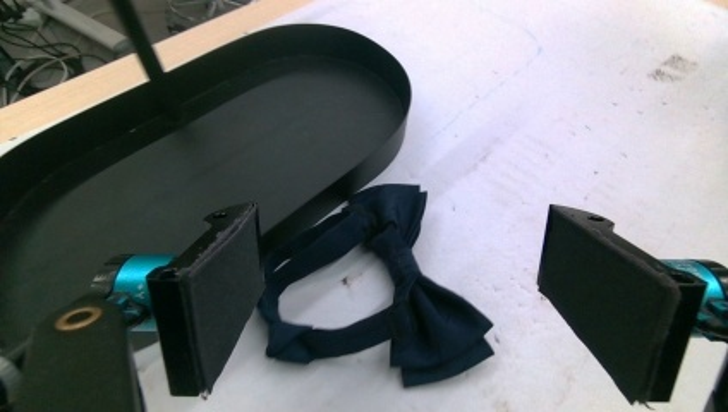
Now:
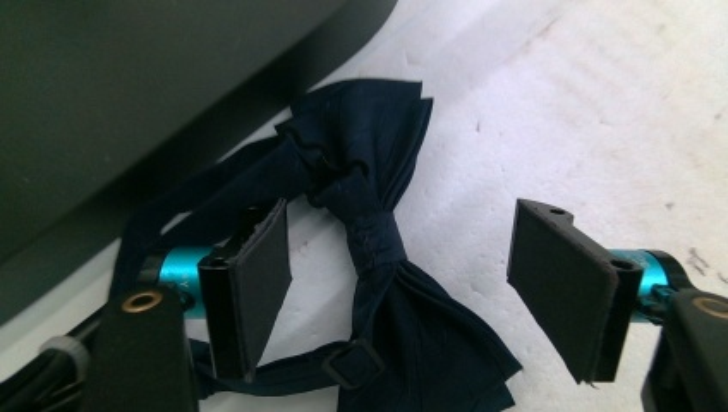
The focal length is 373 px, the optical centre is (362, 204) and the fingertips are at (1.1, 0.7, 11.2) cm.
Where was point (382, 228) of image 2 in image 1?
[407, 256]
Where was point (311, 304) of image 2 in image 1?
[366, 308]
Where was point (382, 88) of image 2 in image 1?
[398, 188]
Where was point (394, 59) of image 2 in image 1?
[402, 175]
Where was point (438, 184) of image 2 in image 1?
[435, 239]
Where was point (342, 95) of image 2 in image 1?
[377, 192]
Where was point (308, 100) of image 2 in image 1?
[357, 196]
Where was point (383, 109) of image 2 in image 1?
[400, 197]
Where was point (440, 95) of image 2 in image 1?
[430, 192]
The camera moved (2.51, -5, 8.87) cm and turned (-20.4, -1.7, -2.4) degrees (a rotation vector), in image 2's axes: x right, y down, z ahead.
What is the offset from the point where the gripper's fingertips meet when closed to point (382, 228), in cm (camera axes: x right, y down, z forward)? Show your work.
In image 1: (407, 256)
Lens distortion: small
Corrected for the turn = (407, 256) rotated by (20.4, 1.7, 2.4) degrees = (420, 124)
Shift in y = 124 - 228 = -104 px
Pixels from centre = 124 - 204 = -80 px
Depth = (focal length * move down - pixels from centre * move ahead) / shift = (373 * (-5) - (-80) * 8.87) / (-104) = (-1865 - (-709.6)) / (-104) = -1155.4 / (-104) = 11.1 cm
Right of the camera = (x - centre x) * depth / focal length = (382 - 362) * 11.1 / 373 = 0.6 cm
Down from the camera = (y - centre y) * depth / focal length = (228 - 204) * 11.1 / 373 = 0.7 cm
Offset = (right, down, depth) - fingertips = (0.6, 0.7, 11.1) - (1.1, 0.7, 11.2) = (-0.5, 0.0, -0.1) cm
Would the fingertips close on that exact spot? yes
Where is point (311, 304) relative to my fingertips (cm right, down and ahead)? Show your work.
In image 1: (366, 308)
Lens distortion: small
Corrected for the turn = (366, 308) rotated by (20.4, 1.7, 2.4) degrees = (375, 173)
Shift in y = 173 - 304 = -131 px
Pixels from centre = 173 - 204 = -31 px
Depth = (focal length * move down - pixels from centre * move ahead) / shift = (373 * (-5) - (-31) * 8.87) / (-131) = (-1865 - (-274.97)) / (-131) = -1590.03 / (-131) = 12.1 cm
Right of the camera = (x - centre x) * depth / focal length = (311 - 362) * 12.1 / 373 = -1.7 cm
Down from the camera = (y - centre y) * depth / focal length = (304 - 204) * 12.1 / 373 = 3.2 cm
Offset = (right, down, depth) - fingertips = (-1.7, 3.2, 12.1) - (1.1, 0.7, 11.2) = (-2.8, 2.5, 0.9) cm
Would the fingertips close on that exact spot? no
